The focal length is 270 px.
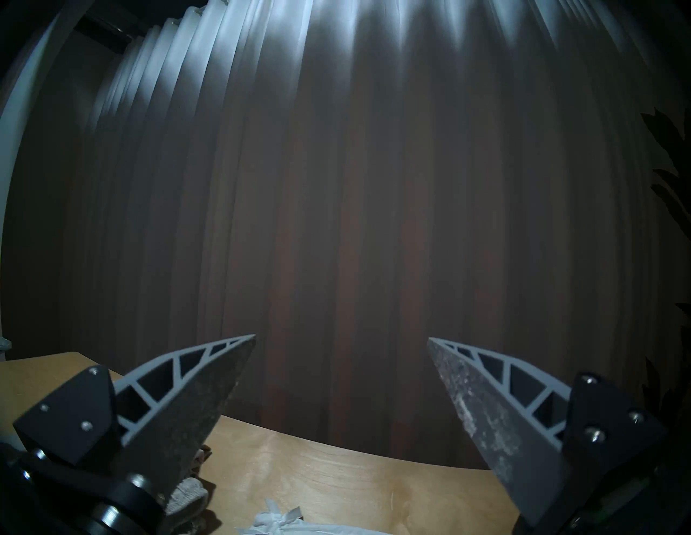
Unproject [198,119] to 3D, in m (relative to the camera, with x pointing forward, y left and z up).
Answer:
(1.191, 0.706, 0.728)

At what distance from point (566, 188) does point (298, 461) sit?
995mm

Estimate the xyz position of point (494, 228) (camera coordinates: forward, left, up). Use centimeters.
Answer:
(77.5, -47.3, 11.8)

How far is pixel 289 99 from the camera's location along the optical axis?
106.5 cm

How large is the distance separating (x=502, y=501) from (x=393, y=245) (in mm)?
719

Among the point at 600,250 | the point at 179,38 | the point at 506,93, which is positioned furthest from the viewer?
the point at 179,38

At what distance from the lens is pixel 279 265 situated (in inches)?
39.21

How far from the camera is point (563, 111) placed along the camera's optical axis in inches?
28.45

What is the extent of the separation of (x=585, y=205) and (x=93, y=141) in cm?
279.5

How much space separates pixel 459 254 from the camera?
2.632 feet

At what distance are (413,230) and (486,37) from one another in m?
0.834

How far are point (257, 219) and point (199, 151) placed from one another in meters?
0.501

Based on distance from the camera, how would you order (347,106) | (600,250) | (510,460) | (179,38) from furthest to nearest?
(179,38) → (347,106) → (600,250) → (510,460)

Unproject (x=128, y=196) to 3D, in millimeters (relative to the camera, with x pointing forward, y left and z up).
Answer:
(1318, 1199, 397)

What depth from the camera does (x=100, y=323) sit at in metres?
1.338

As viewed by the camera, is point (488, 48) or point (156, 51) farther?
point (156, 51)

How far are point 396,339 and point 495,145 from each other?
71.0 cm

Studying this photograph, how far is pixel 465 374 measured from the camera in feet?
0.283

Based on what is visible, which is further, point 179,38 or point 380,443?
point 179,38

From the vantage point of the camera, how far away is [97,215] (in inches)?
55.77

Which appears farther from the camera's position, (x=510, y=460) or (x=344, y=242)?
(x=344, y=242)

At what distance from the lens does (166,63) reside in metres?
1.327

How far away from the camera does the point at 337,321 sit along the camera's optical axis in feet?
3.007
